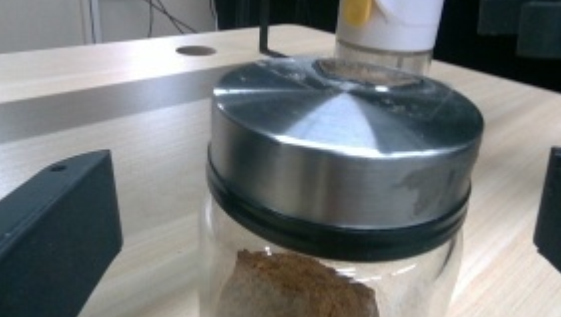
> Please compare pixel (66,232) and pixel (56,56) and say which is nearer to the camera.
Pixel (66,232).
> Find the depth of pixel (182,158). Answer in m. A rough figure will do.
0.29 m.
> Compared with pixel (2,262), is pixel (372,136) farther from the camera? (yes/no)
Yes.
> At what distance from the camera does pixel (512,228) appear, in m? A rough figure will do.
0.24 m.
